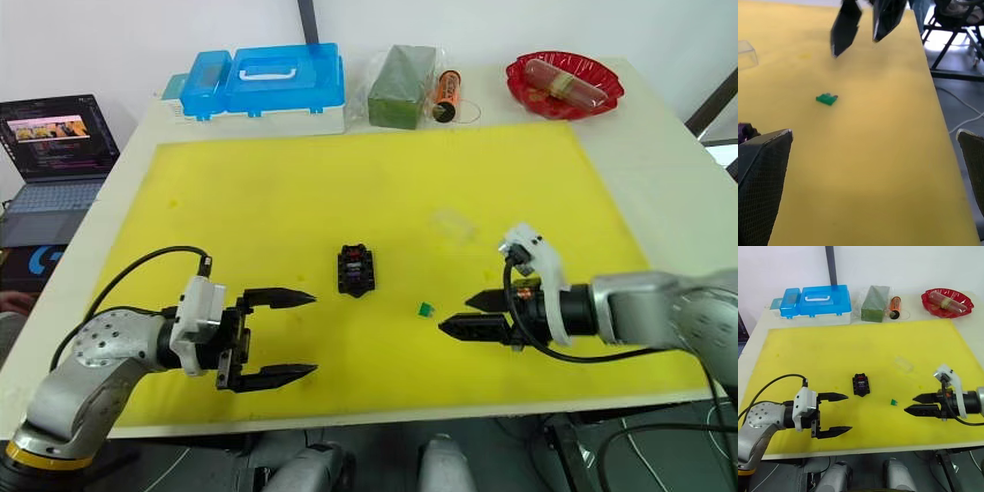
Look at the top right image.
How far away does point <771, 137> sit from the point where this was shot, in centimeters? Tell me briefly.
From the viewpoint of this photo, point <771, 137> is 8.5cm away.
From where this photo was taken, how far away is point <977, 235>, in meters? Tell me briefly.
Point <977, 235> lies at roughly 0.156m from the camera.
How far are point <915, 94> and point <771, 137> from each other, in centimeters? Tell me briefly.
Between point <915, 94> and point <771, 137>, the distance is 21.4cm.
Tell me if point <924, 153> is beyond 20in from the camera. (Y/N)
N
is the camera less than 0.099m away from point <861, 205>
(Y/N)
N
